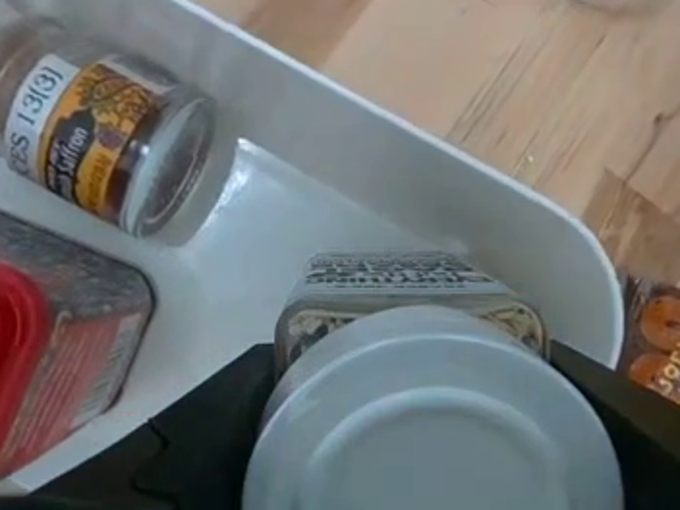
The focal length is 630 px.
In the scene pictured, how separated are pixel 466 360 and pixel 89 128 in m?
0.119

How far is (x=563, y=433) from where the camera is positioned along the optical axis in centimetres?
7.0

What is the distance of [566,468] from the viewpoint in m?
0.070

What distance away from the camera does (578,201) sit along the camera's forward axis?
0.199 m

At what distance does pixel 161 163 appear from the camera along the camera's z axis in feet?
0.520

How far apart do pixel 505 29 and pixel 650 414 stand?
6.08 inches

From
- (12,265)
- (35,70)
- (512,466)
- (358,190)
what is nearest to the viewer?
(512,466)

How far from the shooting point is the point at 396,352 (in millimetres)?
70

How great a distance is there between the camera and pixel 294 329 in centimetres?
9.3

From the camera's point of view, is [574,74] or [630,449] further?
[574,74]

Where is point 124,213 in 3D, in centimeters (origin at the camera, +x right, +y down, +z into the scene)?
(-5.4, -1.0, 16.0)

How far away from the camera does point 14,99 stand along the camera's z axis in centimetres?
15.3

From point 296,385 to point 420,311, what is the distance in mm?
19

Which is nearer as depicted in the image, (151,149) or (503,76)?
(151,149)

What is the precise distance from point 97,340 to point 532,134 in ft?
0.464

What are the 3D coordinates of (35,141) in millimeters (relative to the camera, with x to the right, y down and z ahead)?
(-74, -27, 154)

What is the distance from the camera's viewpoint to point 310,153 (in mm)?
181

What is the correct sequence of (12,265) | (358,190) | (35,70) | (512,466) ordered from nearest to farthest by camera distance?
(512,466)
(12,265)
(35,70)
(358,190)

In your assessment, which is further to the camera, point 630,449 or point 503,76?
point 503,76

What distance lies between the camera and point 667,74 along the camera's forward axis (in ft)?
0.656

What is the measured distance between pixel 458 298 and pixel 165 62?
0.334 feet

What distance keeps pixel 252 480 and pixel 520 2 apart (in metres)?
0.181

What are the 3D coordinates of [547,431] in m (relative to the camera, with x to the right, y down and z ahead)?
(0.024, 0.020, 0.070)
